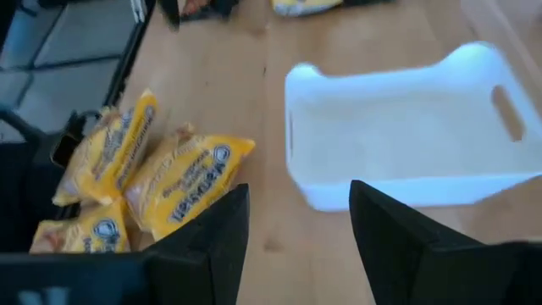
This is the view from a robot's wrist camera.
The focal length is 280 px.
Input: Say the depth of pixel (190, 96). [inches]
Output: ~16 inches
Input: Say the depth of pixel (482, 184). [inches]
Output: ~8 inches
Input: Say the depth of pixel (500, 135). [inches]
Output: ~11 inches
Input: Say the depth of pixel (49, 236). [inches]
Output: ~11 inches
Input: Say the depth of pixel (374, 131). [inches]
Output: ~13 inches
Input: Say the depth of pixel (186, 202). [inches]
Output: ~11 inches
